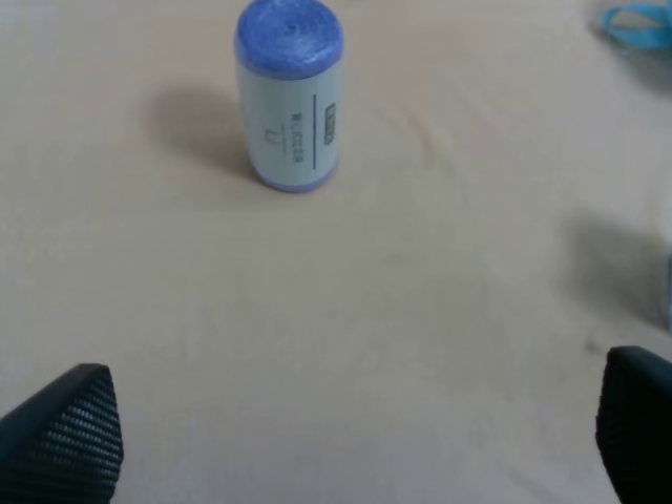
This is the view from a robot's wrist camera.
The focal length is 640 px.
Please report the distance between the lens and the roll located at column 288, row 39. Measure in centimetres.

35.2 cm.

To aim the TCP right at the roll located at column 288, row 39, is that up or down in the image?

Up.

What's the horizontal offset of the roll located at column 288, row 39 from the tool tip in this view (centimetres)?

2.8 cm to the left.

